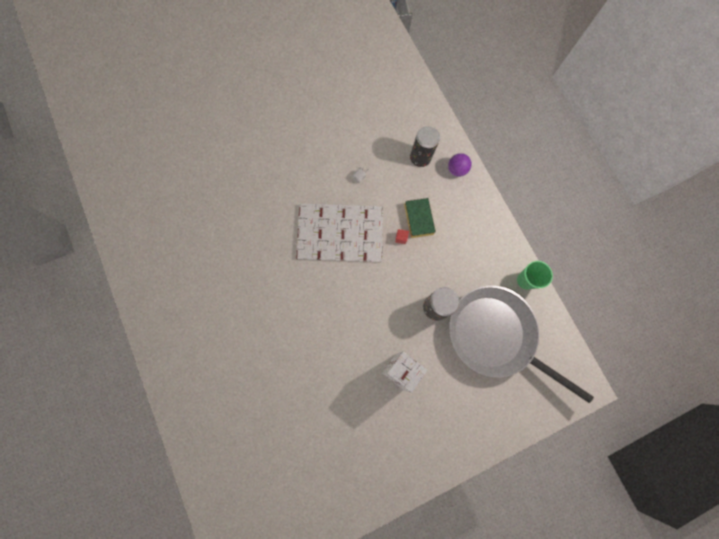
Work out how far the ball at x=459, y=164 is from the camera's viewpoint.
about 118.4 centimetres
the depth at the spot at x=459, y=335?
about 112.9 centimetres
Tell me how far into the scene the cup at x=535, y=276 sits, measured from the camera.
about 117.0 centimetres
What's the camera depth reading for the spot at x=560, y=266?
about 217.1 centimetres
Which is at a greater distance from the camera, the can at x=424, y=145 or the spot at x=684, y=303?
the spot at x=684, y=303
What's the length of the vector from the spot at x=452, y=346 to the cup at x=535, y=276?
about 31.1 centimetres
In this photo, does the pan at x=501, y=336 lie less than 200 centimetres from the point the shot was taken from? True or false?
true
Does the camera see the spot at x=430, y=314 at a greater distance than the spot at x=27, y=40? True or false?
false
